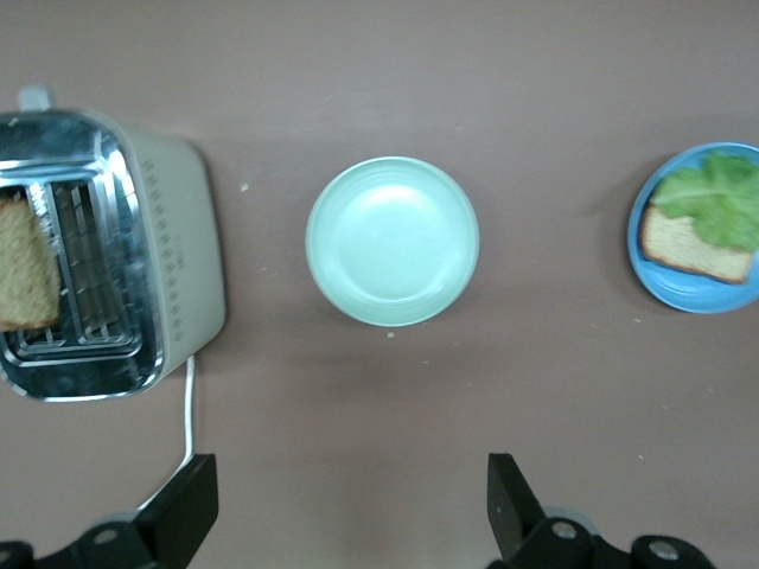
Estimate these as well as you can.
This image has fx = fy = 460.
1. Relative to the hand, does the toaster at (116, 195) fall on the left or right?
Hmm, left.
2. In the left-right direction, how far is the slice at (30, 281) from the fingers in mm? No need to be exact.
Roughly 288mm left for the slice at (30, 281).
3. What left-right and up-down translation of the end effector aligns it with the plate at (391, 231), leaving depth alone in mm? No need to be exact.
20mm right and 97mm up in the gripper frame.
4. How far forward must the end effector still travel before its fingertips draw level with the plate at (391, 231) in mm? No need to be exact.
Approximately 396mm.
5. How far forward until the jaws are level with the slice at (30, 281) in mm? No need to be exact.
About 224mm, forward only.
